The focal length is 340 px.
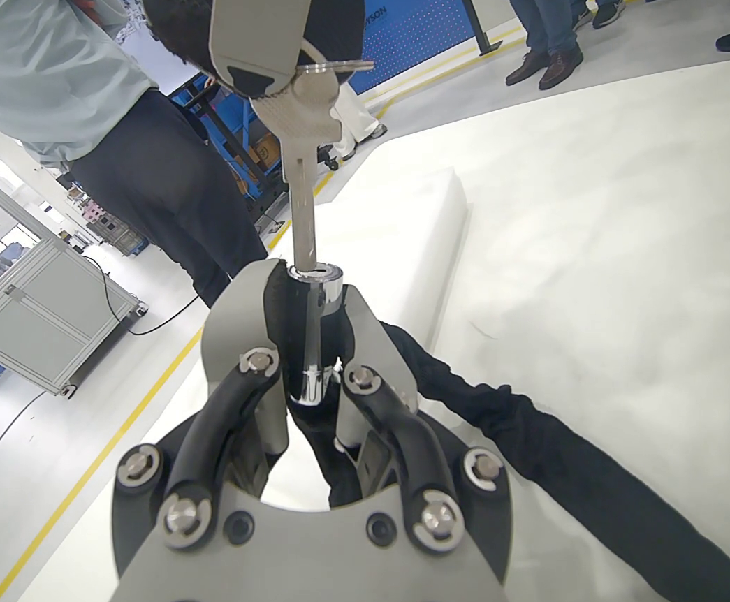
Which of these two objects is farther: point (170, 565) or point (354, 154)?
point (354, 154)

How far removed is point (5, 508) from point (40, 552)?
2.732 ft

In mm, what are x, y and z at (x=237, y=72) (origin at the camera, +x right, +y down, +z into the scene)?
(-31, -58, 78)

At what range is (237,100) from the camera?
8.695 feet

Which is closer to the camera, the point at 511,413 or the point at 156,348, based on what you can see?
the point at 511,413

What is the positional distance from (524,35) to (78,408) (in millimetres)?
4022

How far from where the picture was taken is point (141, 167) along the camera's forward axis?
68.7 centimetres

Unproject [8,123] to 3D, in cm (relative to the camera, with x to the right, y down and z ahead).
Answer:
(-77.8, -39.4, 57.5)

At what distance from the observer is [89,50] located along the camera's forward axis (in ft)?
1.884

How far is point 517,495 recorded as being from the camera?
0.179 metres

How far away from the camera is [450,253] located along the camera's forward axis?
30.3 centimetres

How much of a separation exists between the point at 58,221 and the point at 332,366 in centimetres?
600.9

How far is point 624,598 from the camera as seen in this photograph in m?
0.138

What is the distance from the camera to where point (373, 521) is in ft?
0.205

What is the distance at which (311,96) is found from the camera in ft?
0.296

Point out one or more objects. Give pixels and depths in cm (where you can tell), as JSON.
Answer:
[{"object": "lock", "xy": [311, 346], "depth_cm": 10.8}, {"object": "silver key", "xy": [302, 199], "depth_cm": 10.3}, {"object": "black cable", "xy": [548, 429]}]

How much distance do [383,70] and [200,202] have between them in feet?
9.441

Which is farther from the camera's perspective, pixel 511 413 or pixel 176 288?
pixel 176 288
